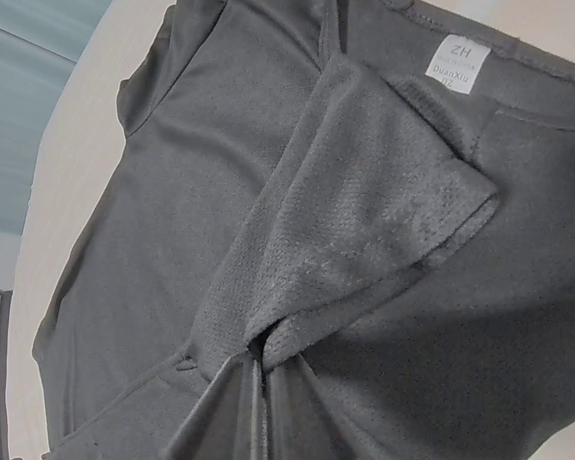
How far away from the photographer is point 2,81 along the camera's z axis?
1131 millimetres

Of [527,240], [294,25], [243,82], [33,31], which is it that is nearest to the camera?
[527,240]

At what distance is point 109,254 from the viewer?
27.5cm

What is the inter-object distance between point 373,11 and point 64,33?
166.2 cm

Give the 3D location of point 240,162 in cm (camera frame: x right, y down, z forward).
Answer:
(-2.6, -3.7, 17.3)

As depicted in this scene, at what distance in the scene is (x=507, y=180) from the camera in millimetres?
91

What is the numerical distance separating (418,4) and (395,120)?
0.067 m

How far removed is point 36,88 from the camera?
1245mm

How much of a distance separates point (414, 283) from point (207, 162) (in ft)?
0.472

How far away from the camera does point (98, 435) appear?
9.14 inches

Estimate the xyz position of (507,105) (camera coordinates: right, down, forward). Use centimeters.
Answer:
(7.8, -4.1, 9.3)

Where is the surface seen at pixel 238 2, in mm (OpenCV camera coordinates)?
(-34, -171, 199)

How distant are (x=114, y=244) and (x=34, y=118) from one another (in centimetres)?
179.7

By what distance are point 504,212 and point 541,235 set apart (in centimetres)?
1.3

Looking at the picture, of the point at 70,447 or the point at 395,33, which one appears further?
the point at 70,447

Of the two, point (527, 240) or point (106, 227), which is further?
point (106, 227)

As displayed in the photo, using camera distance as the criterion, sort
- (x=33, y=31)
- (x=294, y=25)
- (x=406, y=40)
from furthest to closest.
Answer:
(x=33, y=31)
(x=294, y=25)
(x=406, y=40)

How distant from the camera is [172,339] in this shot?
0.188 m

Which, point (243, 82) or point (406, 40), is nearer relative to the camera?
point (406, 40)

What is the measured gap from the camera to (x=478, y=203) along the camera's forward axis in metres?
0.090

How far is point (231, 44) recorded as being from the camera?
0.203 m

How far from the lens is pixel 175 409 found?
0.173 meters

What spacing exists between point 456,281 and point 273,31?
0.172 meters
